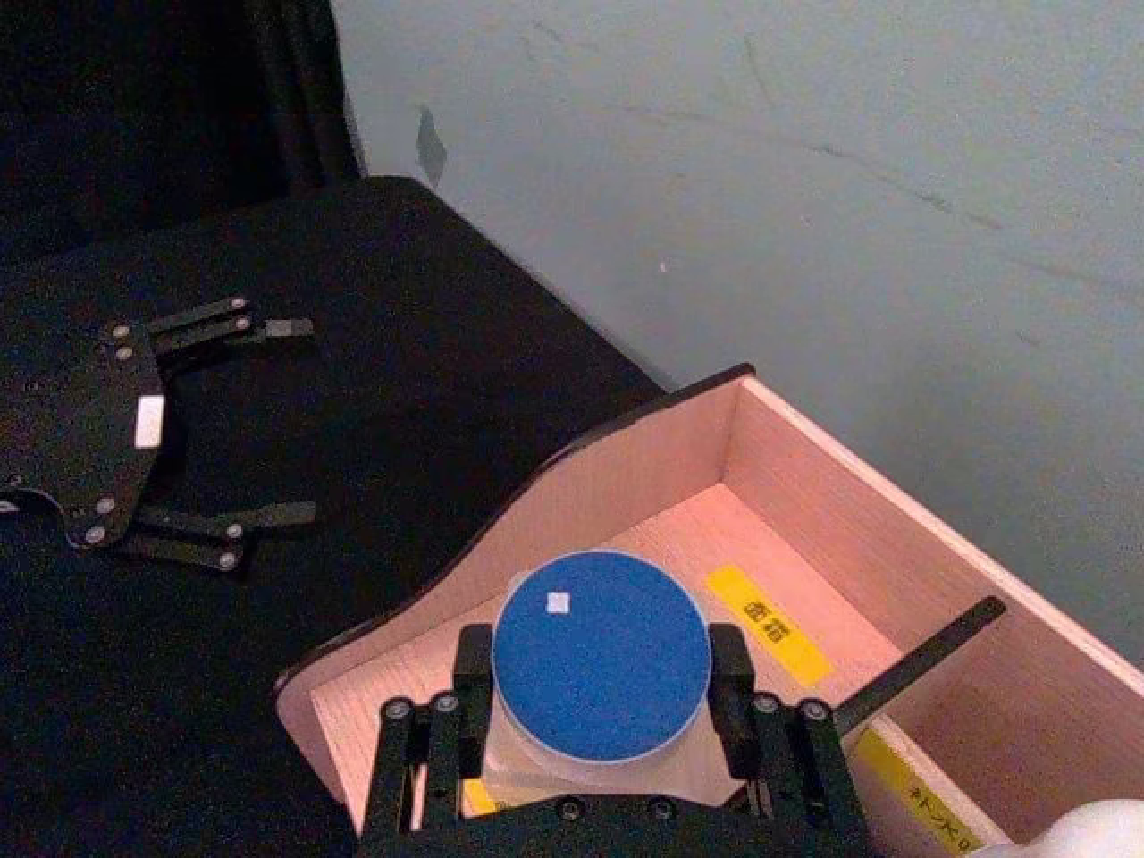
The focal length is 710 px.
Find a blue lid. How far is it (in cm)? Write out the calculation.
Pixel: (601, 647)
Edges: (504, 608), (699, 705)
Size in pixels = √((699 − 504)² + (705 − 608)²) = 218 px
Physical size ≈ 4.6 cm
Depth = focal length × physical size / size in pixels = 710 × 4.6 / 218 = 15.0 cm
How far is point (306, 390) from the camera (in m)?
0.470
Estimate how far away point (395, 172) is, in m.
0.767
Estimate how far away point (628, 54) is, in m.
0.376
